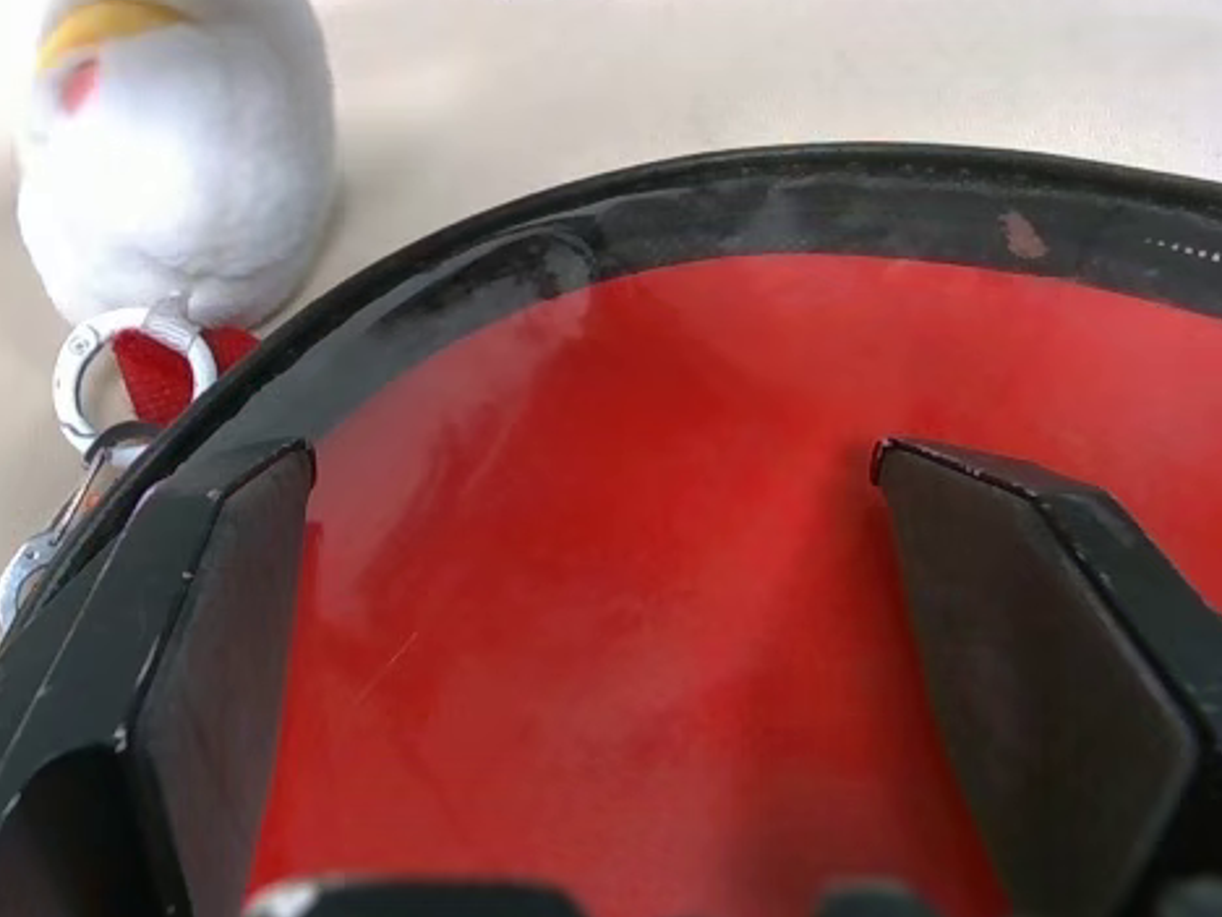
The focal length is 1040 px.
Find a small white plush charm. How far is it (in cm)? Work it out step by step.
Pixel: (178, 108)
Endpoints: (27, 107), (332, 107)
Span in the image = 332 - 27 = 305 px
Actual span ≈ 4.1 cm
Distance = focal length * actual span / span in the image = 1040 * 4.1 / 305 = 14.0 cm
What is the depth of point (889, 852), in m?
0.086
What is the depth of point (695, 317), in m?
0.131
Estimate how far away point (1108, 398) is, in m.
0.113
